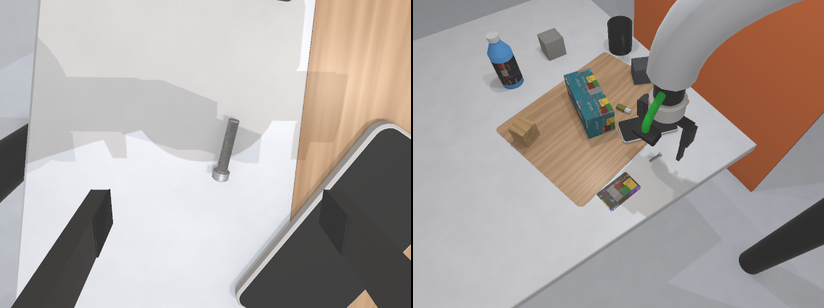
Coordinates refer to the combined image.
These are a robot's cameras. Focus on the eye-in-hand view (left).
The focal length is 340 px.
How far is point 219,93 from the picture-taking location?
0.573 ft

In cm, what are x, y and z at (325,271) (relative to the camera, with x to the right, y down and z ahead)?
(7.4, 7.2, 20.8)

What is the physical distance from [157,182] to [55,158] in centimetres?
5.8

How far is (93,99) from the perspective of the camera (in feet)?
0.571

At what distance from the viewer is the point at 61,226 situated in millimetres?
202

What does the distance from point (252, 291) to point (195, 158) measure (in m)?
0.094

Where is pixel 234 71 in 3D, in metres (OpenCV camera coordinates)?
(0.015, -0.042, 0.170)

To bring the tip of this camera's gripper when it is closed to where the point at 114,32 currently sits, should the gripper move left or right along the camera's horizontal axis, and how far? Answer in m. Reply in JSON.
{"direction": "left", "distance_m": 0.049}

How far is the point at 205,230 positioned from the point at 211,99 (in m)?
0.081

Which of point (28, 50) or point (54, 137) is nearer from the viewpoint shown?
point (54, 137)

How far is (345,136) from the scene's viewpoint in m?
0.184

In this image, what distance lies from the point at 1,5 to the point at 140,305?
756mm

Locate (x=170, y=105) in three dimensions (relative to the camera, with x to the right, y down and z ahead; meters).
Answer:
(-0.018, -0.025, 0.176)

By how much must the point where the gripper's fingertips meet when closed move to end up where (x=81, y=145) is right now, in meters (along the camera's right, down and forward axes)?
(-0.072, -0.026, 0.044)

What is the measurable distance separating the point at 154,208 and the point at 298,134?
3.63 inches

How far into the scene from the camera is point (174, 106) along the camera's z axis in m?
0.177

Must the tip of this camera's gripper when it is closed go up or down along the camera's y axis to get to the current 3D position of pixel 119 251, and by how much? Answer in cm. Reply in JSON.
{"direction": "down", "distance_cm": 3.9}

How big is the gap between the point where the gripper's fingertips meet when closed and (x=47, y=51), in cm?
11.2

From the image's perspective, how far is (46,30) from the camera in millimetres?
161

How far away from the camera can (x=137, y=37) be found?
6.43 inches

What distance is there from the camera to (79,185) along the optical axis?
0.631 ft

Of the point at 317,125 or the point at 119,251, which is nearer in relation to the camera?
the point at 317,125

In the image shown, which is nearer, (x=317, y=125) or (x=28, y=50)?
(x=317, y=125)

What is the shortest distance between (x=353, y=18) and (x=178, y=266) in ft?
0.565

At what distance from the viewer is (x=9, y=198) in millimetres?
890

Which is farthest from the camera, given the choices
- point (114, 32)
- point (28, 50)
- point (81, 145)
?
point (28, 50)

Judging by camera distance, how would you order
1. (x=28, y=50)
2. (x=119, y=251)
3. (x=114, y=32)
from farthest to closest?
1. (x=28, y=50)
2. (x=119, y=251)
3. (x=114, y=32)
